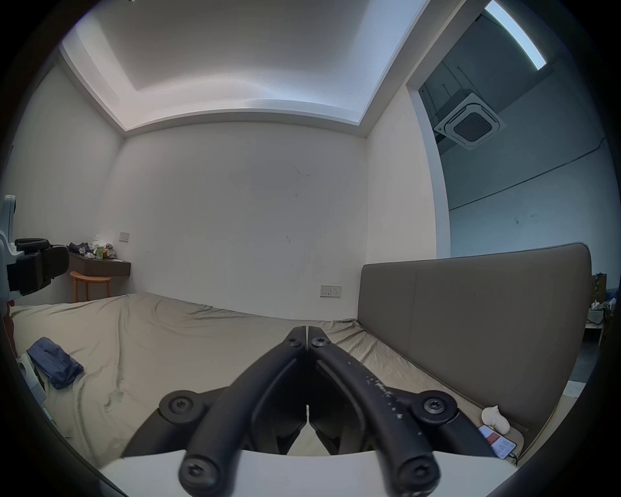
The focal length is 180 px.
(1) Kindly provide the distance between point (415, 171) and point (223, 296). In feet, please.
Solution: 5 feet
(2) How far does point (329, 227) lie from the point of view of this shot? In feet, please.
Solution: 5 feet
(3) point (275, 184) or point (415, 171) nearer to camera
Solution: point (415, 171)
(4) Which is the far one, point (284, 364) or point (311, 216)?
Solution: point (311, 216)
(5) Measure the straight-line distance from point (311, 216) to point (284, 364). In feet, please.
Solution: 5 feet
